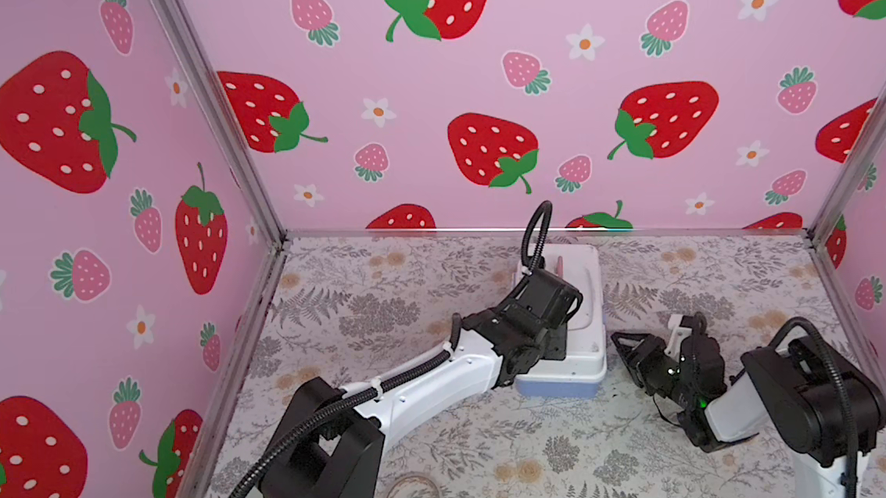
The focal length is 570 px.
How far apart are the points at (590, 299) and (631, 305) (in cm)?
17.2
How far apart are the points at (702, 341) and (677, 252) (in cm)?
39.2
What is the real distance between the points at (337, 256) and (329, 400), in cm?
74.4
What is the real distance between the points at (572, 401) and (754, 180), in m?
0.603
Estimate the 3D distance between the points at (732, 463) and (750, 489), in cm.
4.5
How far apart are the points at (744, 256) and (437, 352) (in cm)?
85.1
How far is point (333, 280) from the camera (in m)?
1.163
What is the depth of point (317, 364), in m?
1.039
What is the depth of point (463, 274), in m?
1.171
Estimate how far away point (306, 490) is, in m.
0.475
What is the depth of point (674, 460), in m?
0.918
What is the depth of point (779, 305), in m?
1.122
